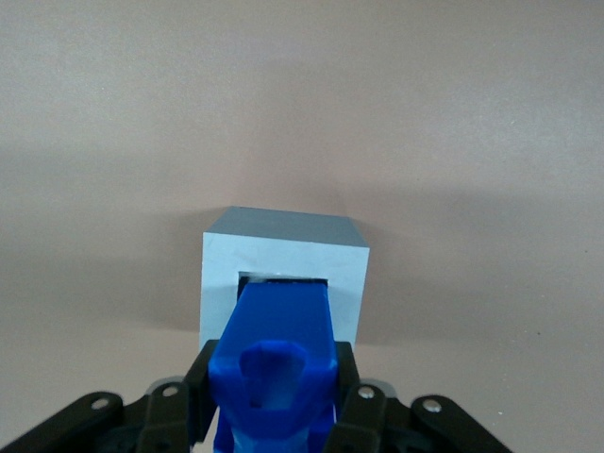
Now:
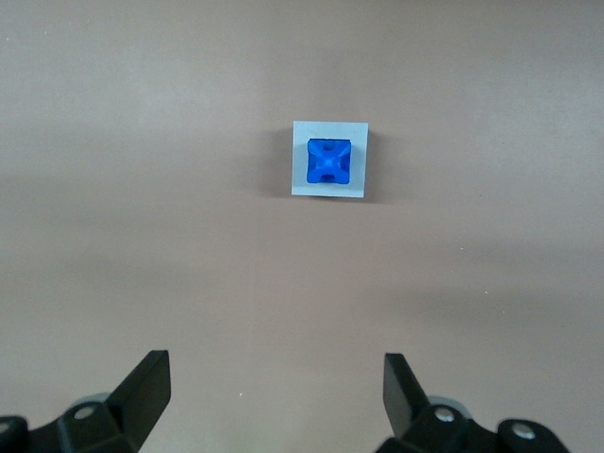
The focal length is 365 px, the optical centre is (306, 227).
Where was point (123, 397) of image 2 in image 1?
on the gripper
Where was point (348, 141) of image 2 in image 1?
[323, 282]
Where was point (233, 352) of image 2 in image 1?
out of view
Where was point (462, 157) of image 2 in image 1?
[518, 271]
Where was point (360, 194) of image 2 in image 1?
hidden
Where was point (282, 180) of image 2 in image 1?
[195, 303]
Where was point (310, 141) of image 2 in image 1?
[240, 284]
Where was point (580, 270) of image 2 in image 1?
out of view
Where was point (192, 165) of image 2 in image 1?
[16, 271]
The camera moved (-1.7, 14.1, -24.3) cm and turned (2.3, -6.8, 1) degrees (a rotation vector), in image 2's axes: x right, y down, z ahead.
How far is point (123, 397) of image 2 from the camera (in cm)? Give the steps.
Same point in image 1: it moves with the camera, so can't triangulate
Depth: about 10.8 cm
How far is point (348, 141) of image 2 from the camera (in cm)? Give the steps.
Same point in image 1: (323, 282)
Lens distortion: small
With the camera's turn undone = (323, 282) rotated by (-2.3, 6.8, -1) degrees = (368, 297)
Disparity in y = 297 - 141 = 156 px
Pixels from centre = 297 - 227 = 70 px
Depth = (focal length * move down - pixels from centre * move ahead) / disparity = (365 * 14.1 - 70 * (-24.3)) / 156 = (5146.5 - (-1701)) / 156 = 6847.5 / 156 = 43.9 cm
